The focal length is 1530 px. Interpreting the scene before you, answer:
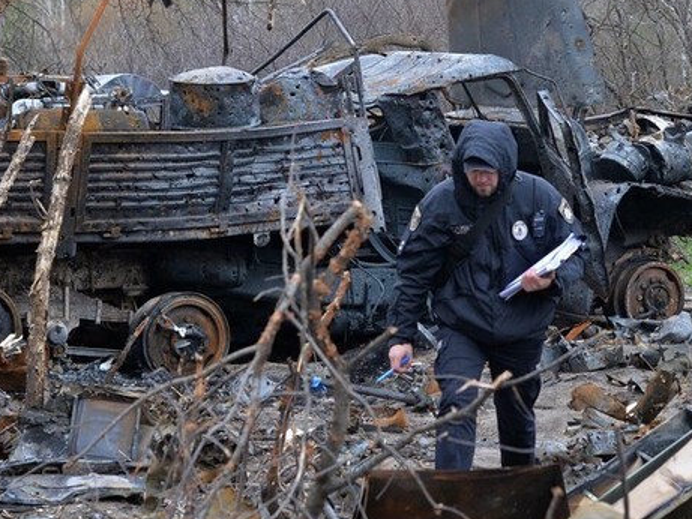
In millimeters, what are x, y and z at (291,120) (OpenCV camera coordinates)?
(-382, -995, 11029)

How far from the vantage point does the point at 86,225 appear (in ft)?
33.2

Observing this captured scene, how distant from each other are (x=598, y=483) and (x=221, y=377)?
5.38ft

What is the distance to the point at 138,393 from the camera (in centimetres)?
736

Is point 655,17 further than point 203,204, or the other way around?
point 655,17

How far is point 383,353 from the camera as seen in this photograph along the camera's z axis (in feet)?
34.7

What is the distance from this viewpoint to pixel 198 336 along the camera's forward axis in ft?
34.0

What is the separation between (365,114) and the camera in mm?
10631

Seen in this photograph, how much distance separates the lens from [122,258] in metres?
10.5

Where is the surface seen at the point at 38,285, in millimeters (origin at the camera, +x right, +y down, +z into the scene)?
(-1567, 132, 8021)

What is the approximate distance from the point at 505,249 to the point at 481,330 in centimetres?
34

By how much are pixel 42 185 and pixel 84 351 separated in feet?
4.04

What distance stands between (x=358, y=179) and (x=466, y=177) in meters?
4.51

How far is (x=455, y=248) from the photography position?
6.10m

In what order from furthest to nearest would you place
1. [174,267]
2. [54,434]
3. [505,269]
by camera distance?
[174,267] > [54,434] > [505,269]

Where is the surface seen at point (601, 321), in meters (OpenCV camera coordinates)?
(2.01, 0.49, 12.00)

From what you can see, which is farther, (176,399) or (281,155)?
(281,155)

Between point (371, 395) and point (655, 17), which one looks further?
point (655, 17)

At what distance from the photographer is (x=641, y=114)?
1338 centimetres

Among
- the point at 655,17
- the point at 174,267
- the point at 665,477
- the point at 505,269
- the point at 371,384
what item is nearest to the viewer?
the point at 665,477

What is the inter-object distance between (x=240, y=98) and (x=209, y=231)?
104 centimetres

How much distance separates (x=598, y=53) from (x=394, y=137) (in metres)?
12.5

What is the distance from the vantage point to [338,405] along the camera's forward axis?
3.33 metres
